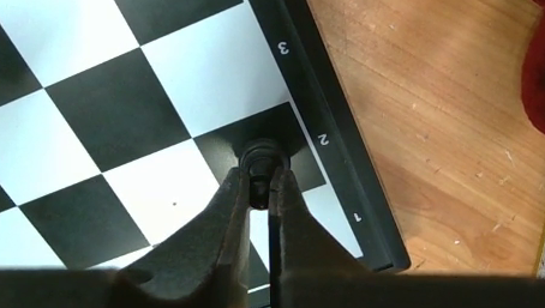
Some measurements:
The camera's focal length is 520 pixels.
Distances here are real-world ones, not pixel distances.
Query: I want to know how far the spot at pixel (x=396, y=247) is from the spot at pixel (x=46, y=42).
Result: Roughly 12.7 centimeters.
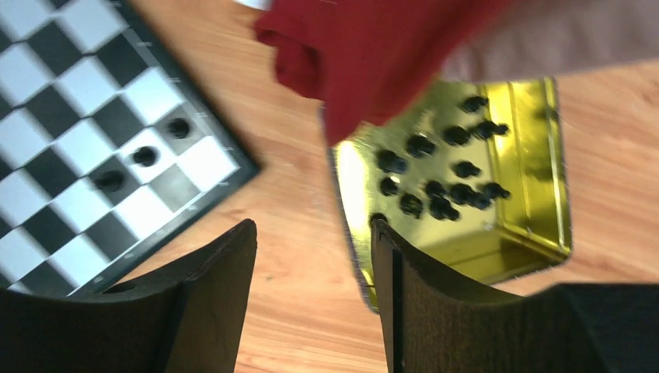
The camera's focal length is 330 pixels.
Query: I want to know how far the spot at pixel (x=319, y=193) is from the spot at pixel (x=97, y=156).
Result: Roughly 17.4 centimeters.
